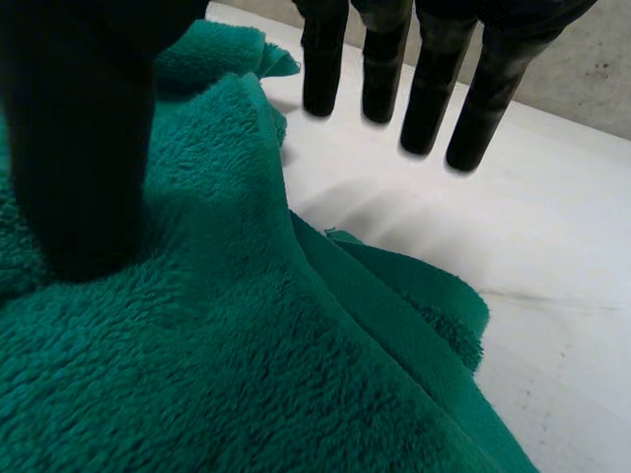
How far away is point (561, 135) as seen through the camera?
1.536 ft

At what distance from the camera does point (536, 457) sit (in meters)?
0.122

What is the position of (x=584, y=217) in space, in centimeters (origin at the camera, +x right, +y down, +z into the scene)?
(19.6, -1.1, 27.8)

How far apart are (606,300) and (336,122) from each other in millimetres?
232

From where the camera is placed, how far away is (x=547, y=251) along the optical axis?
22.8 cm

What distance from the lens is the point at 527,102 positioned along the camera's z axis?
1.930ft

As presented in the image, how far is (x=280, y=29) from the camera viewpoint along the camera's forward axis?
28.17 inches

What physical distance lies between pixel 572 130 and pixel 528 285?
42.0 centimetres

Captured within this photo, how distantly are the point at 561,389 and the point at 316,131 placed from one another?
23.6 centimetres

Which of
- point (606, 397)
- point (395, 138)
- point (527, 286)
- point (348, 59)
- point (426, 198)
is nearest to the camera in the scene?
point (606, 397)

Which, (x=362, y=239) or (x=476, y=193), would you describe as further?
(x=476, y=193)

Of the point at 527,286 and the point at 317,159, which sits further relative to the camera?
the point at 317,159

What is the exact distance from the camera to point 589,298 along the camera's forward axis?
198 mm

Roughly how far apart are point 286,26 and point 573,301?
2.456ft

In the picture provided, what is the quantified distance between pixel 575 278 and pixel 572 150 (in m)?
0.277

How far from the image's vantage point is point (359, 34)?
2.307ft

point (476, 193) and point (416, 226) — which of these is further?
point (476, 193)

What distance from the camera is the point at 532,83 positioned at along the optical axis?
22.69 inches

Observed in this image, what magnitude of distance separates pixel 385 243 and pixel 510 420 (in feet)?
0.318

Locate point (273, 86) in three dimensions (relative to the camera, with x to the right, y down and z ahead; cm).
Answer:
(-3.9, -14.8, 38.9)

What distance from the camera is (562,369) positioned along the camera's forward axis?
15.5 centimetres

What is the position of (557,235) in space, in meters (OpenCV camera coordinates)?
(0.158, 0.001, 0.248)

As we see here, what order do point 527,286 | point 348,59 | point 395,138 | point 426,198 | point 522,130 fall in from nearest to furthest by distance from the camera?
1. point 527,286
2. point 426,198
3. point 395,138
4. point 522,130
5. point 348,59
